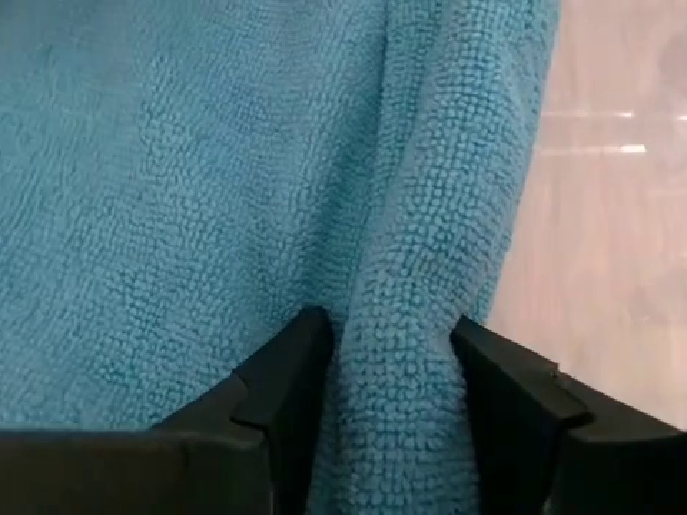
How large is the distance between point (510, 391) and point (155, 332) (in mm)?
84

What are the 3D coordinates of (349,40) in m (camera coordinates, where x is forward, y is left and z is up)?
(0.136, -0.002, 0.064)

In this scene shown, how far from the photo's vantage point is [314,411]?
8.9 cm

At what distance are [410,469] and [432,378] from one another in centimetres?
1.6

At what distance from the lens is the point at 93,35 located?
0.150 meters

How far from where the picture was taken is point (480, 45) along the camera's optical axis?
109 mm

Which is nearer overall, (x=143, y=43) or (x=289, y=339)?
(x=289, y=339)

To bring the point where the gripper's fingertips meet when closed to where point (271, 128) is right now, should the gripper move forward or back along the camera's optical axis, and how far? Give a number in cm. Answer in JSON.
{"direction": "forward", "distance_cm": 2.4}

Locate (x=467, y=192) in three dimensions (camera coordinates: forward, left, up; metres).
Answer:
(0.098, -0.026, 0.014)

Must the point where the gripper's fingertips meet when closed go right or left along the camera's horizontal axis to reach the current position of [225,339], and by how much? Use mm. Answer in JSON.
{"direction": "left", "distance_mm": 37}

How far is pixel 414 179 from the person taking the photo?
9.9 cm

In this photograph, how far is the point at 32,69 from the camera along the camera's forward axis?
14.8 cm

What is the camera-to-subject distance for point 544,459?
0.062 metres

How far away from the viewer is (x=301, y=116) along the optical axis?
13.1 cm

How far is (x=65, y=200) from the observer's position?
0.129m

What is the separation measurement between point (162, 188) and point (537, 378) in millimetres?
105

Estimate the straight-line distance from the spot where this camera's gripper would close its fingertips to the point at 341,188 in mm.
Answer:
41

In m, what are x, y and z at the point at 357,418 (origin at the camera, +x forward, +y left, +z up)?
(0.084, -0.002, -0.029)

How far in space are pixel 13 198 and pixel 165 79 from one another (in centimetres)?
5.6

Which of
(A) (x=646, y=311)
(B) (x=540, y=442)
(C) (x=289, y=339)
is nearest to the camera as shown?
(B) (x=540, y=442)

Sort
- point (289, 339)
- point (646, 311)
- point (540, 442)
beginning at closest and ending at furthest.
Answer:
point (540, 442) < point (289, 339) < point (646, 311)

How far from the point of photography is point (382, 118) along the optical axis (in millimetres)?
121

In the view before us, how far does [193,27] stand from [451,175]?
3.97 inches

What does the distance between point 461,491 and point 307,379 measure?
0.034 meters

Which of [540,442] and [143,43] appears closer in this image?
[540,442]

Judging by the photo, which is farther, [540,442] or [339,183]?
[339,183]

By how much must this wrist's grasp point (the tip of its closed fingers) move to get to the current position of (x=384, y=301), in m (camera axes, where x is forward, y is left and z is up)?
(-0.020, 0.001, 0.012)
